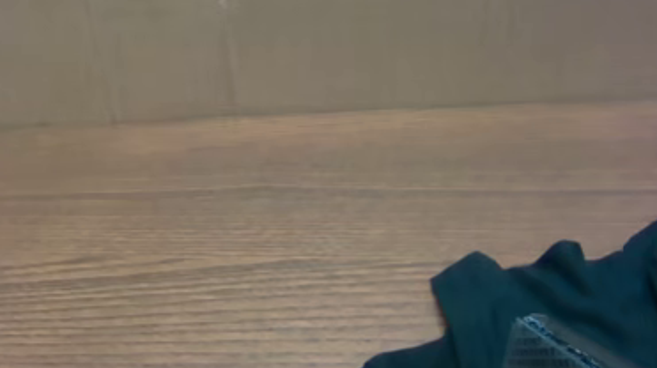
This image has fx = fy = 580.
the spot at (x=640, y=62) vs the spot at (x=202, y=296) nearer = the spot at (x=202, y=296)
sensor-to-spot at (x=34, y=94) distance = 642 millimeters
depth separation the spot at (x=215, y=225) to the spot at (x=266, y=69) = 159 millimeters
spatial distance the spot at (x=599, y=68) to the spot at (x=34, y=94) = 620 millimeters
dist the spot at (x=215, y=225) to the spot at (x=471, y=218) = 197 millimeters
